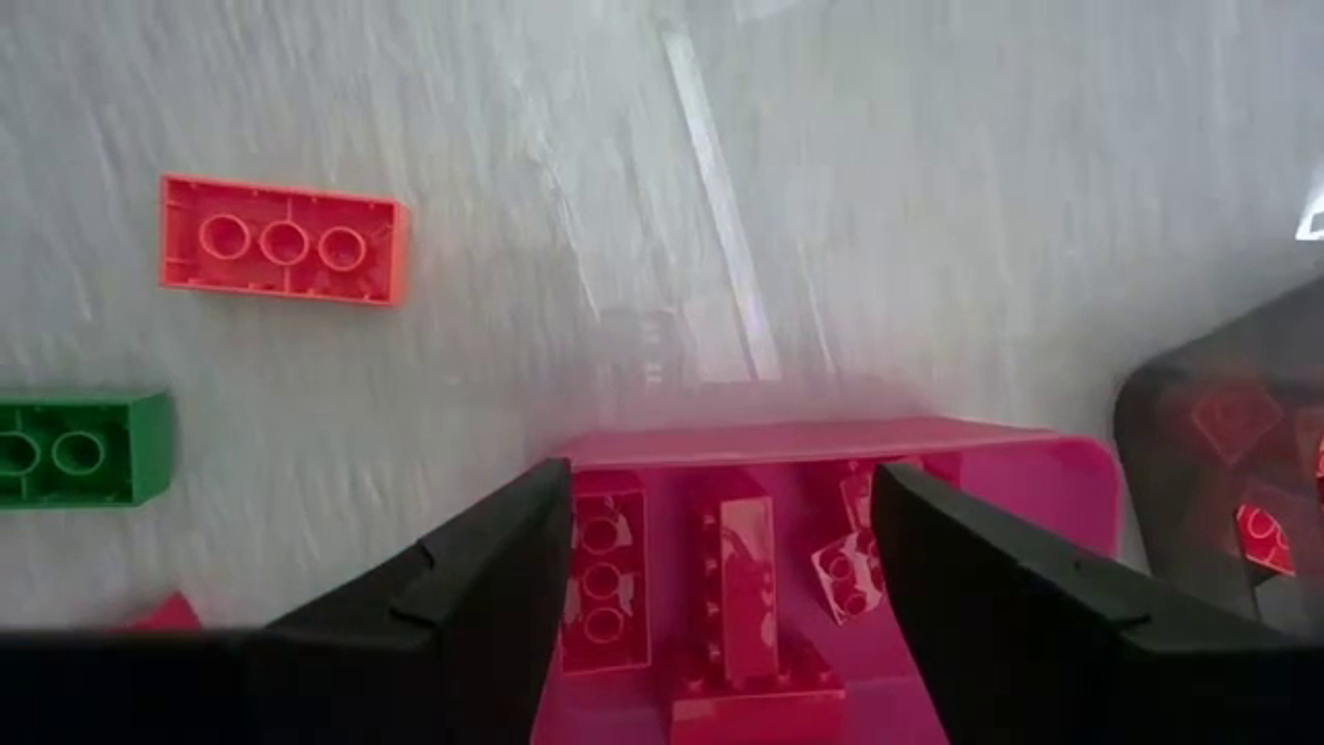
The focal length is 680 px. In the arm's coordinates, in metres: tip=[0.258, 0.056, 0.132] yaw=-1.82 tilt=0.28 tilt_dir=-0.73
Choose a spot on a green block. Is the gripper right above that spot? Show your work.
Green block: pixel (85, 441)
Going straight down, the gripper lands at: (641, 381)
Offset right in the picture ≈ -0.166 m
Offset up in the picture ≈ -0.011 m
Picture right, in the arm's axes = (cos(yaw), sin(yaw)) = (cos(-1.82), sin(-1.82)) = (-0.247, -0.969)
Picture up, in the arm's axes = (-sin(yaw), cos(yaw)) = (0.969, -0.247)
Move = offset right · picture right + offset up · picture up = -0.166 · (-0.247, -0.969) + (-0.011) · (0.969, -0.247) = (0.030, 0.164) m
Goal = tip + move = (0.258, 0.056) + (0.030, 0.164) = (0.288, 0.220) m
Distance to move = √(0.030² + 0.164²) = 0.167 m
Lined up (within 0.02 m)? 0.167 ≥ 0.02, so no
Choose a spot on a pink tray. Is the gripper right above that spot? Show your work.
Pink tray: pixel (1041, 474)
Going straight down, the gripper lands at: (641, 381)
Offset right in the picture ≈ 0.141 m
Offset up in the picture ≈ -0.032 m
Picture right, in the arm's axes = (cos(yaw), sin(yaw)) = (cos(-1.82), sin(-1.82)) = (-0.247, -0.969)
Picture up, in the arm's axes = (-sin(yaw), cos(yaw)) = (0.969, -0.247)
Move = offset right · picture right + offset up · picture up = 0.141 · (-0.247, -0.969) + (-0.032) · (0.969, -0.247) = (-0.066, -0.129) m
Goal = tip + move = (0.258, 0.056) + (-0.066, -0.129) = (0.192, -0.073) m
Distance to move = √((-0.066)² + (-0.129)²) = 0.145 m
Lined up (within 0.02 m)? 0.145 ≥ 0.02, so no
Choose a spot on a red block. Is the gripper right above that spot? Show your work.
Red block: pixel (274, 241)
Going straight down, the gripper lands at: (641, 381)
Offset right in the picture ≈ -0.111 m
Offset up in the picture ≈ 0.047 m
Picture right, in the arm's axes = (cos(yaw), sin(yaw)) = (cos(-1.82), sin(-1.82)) = (-0.247, -0.969)
Picture up, in the arm's axes = (-sin(yaw), cos(yaw)) = (0.969, -0.247)
Move = offset right · picture right + offset up · picture up = -0.111 · (-0.247, -0.969) + 0.047 · (0.969, -0.247) = (0.073, 0.096) m
Goal = tip + move = (0.258, 0.056) + (0.073, 0.096) = (0.331, 0.152) m
Distance to move = √(0.073² + 0.096²) = 0.121 m
Lined up (within 0.02 m)? 0.121 ≥ 0.02, so no
